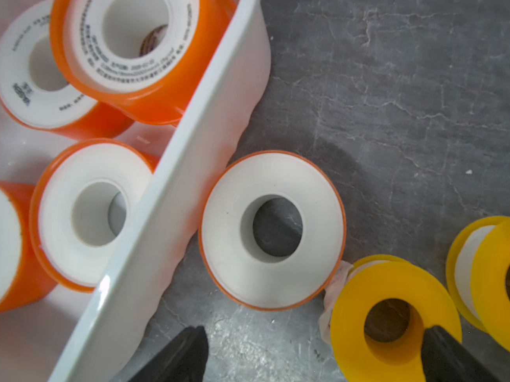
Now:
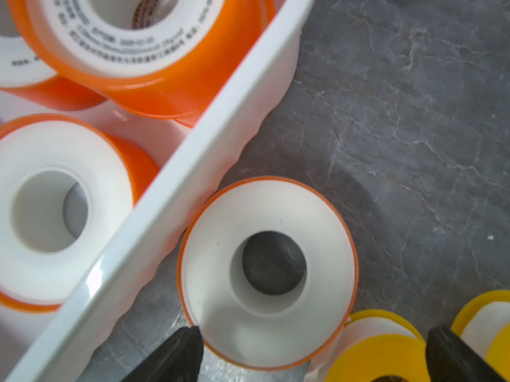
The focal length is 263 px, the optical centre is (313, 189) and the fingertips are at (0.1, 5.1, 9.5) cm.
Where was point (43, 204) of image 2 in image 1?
[94, 212]
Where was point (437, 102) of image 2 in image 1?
[398, 66]
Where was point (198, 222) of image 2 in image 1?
[209, 199]
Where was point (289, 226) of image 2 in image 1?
[282, 188]
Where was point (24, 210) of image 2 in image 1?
[81, 217]
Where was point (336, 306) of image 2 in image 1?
[331, 246]
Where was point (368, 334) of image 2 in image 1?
[365, 267]
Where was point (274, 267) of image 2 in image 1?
[282, 235]
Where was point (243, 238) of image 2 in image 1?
[246, 205]
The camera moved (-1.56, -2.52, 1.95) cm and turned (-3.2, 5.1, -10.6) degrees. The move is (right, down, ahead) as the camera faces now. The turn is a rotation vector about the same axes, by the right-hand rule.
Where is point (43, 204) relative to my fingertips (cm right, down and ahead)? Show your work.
In image 1: (94, 212)
Lens distortion: small
Corrected for the turn = (94, 212) rotated by (3.2, -5.1, 10.6) degrees = (52, 152)
Shift in y = 152 - 204 = -52 px
Pixels from centre = 152 - 189 = -37 px
Depth = (focal length × move down - pixels from centre × move ahead) / shift = (263 × (-2.52) - (-37) × 1.95) / (-52) = (-662.76 - (-72.15)) / (-52) = -590.61 / (-52) = 11.4 cm
Right of the camera = (x - centre x) × depth / focal length = (43 - 313) × 11.4 / 263 = -11.7 cm
Down from the camera = (y - centre y) × depth / focal length = (204 - 189) × 11.4 / 263 = 0.7 cm
Offset = (right, down, depth) - fingertips = (-11.7, 0.7, 11.4) - (0.1, 5.1, 9.5) = (-11.8, -4.4, 1.9) cm
Between the fingers? no
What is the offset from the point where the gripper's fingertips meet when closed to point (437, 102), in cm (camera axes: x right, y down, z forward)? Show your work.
In image 1: (398, 66)
Lens distortion: small
Corrected for the turn = (398, 66) rotated by (3.2, -5.1, 10.6) degrees = (397, 67)
Shift in x = 397 - 437 = -40 px
Pixels from centre = 397 - 313 = 84 px
Depth = (focal length × move right - pixels from centre × move ahead) / shift = (263 × (-1.56) - 84 × 1.95) / (-40) = (-410.28 - 163.8) / (-40) = -574.08 / (-40) = 14.4 cm
Right of the camera ≈ 6.8 cm
Down from the camera ≈ -4.4 cm
Offset = (right, down, depth) - fingertips = (6.8, -4.4, 14.4) - (0.1, 5.1, 9.5) = (6.7, -9.5, 4.9) cm
Between the fingers? no
